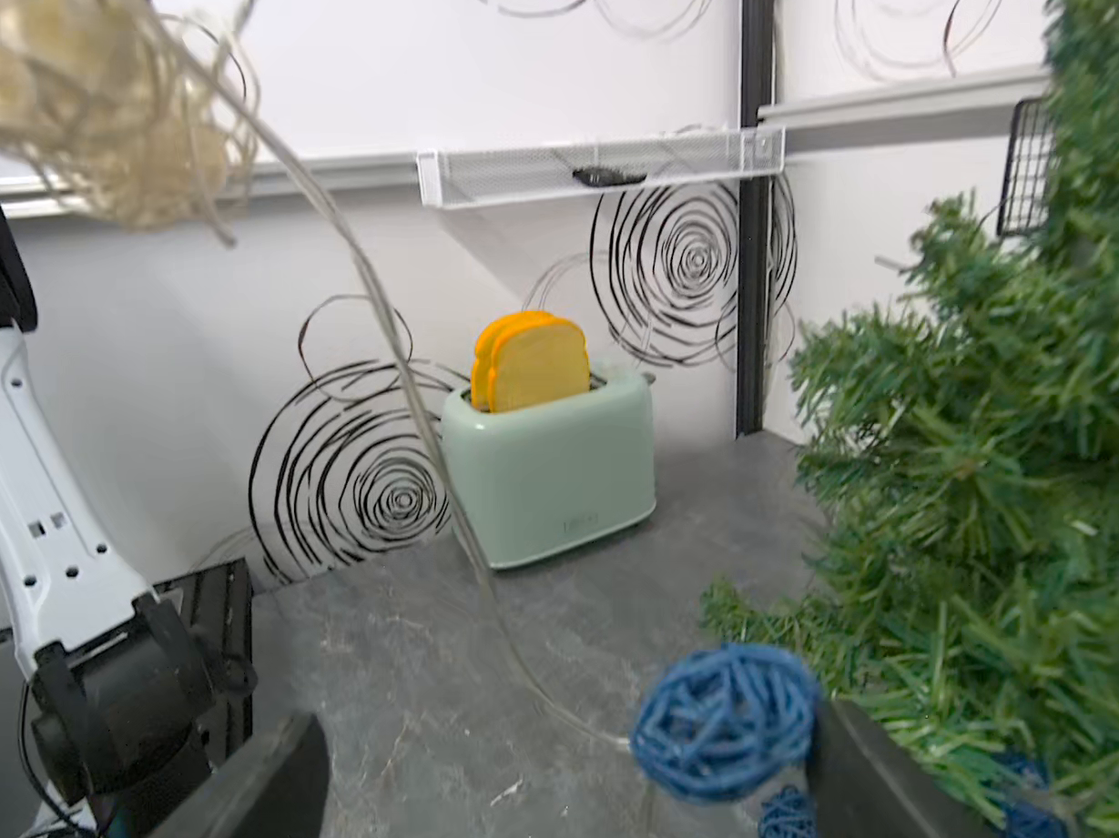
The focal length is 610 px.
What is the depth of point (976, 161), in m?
0.631
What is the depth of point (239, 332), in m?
0.642
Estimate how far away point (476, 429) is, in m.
0.587
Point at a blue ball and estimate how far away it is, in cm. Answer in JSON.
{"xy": [701, 757], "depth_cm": 9.1}
